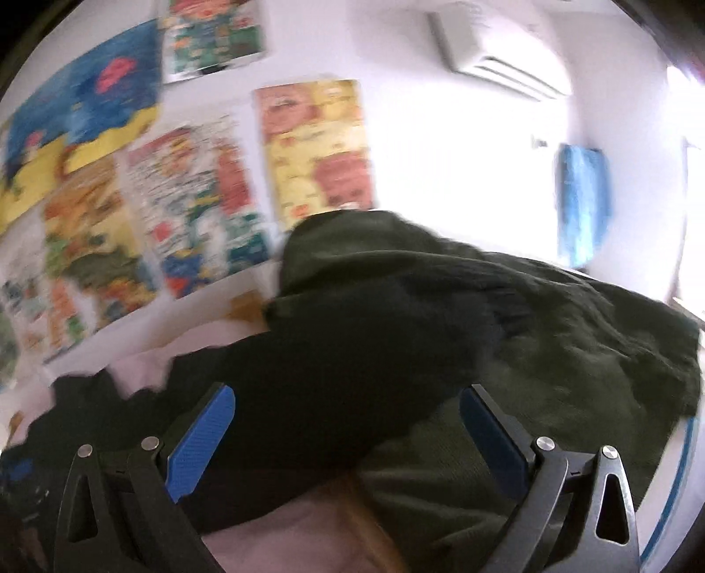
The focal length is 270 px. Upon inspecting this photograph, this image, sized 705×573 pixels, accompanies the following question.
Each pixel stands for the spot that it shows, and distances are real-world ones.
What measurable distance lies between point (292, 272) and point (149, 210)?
39.6 centimetres

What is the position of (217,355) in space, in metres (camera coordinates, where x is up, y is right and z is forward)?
(-0.058, -0.152, 0.285)

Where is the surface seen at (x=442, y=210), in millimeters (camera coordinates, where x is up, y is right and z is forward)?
(298, 295, 773)

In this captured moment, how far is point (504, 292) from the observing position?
24.3 centimetres

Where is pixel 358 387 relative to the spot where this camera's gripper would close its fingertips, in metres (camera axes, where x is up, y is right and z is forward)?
(-0.023, 0.006, 0.062)

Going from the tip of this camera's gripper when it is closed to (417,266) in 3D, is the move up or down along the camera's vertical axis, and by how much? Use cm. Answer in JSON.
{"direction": "up", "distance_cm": 8.1}

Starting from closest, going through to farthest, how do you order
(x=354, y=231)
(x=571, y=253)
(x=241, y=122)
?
(x=354, y=231) → (x=241, y=122) → (x=571, y=253)

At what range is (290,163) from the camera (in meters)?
0.54

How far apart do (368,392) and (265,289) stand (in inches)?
12.91

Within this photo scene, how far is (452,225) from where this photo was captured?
0.81m

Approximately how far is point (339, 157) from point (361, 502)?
0.66 meters

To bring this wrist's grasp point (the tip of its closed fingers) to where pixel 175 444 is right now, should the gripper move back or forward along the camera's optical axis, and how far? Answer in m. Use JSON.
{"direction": "back", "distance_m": 0.066}

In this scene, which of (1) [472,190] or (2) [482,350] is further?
(1) [472,190]

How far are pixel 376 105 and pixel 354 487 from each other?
2.540 ft

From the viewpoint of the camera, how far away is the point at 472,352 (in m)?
0.18

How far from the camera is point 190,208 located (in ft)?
1.59

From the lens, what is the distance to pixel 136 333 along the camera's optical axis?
0.52 metres

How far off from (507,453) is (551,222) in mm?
1555

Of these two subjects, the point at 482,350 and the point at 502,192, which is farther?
the point at 502,192

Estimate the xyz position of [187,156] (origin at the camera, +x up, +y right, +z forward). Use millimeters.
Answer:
(318, -344, 434)

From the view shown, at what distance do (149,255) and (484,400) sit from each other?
64.7 centimetres

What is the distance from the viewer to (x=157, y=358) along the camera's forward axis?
457mm

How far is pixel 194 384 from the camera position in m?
0.26

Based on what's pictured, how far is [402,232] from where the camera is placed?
1.347 feet

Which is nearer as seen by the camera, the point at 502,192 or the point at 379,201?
the point at 379,201

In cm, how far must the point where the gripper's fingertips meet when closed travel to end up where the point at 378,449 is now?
6.8

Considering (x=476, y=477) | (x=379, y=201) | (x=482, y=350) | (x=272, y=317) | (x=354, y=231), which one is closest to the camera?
(x=476, y=477)
